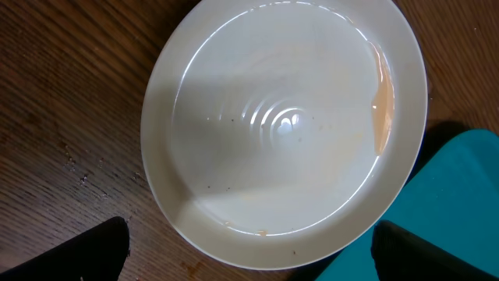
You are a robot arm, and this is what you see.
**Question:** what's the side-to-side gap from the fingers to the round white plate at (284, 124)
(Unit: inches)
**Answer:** Right 0.9 inches

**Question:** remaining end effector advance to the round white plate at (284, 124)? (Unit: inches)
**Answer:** About 3.6 inches

